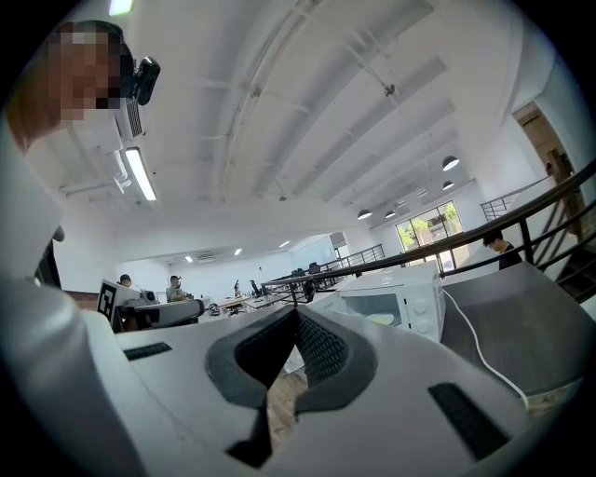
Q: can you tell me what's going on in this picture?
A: it's a fisheye view from a gripper in a big white room with a few people around, a white microwave, desks and a dark railing.
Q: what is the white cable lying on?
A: the white cable is lying across the grey surface beside the microwave.
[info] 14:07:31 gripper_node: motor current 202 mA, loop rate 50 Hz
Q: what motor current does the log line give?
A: 202 mA
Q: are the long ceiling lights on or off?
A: the ceiling lights are on.
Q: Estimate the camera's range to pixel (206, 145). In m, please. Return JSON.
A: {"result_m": 2.06}
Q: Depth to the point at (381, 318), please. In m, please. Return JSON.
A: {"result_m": 0.58}
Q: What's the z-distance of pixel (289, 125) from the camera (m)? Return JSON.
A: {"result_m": 2.38}
